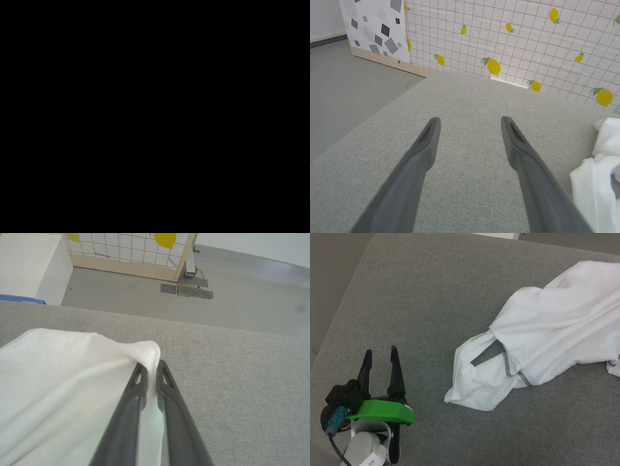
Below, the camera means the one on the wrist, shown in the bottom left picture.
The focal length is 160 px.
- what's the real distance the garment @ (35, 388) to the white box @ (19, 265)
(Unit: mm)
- 563 millimetres or so.
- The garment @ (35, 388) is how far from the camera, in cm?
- I'd say 16.8 centimetres.
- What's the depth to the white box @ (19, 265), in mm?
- 494 millimetres from the camera.
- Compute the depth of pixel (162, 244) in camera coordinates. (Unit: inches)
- Maybe 23.0 inches.
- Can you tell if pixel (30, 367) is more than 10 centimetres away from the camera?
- Yes
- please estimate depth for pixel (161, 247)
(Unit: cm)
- I'd estimate 59.5 centimetres.
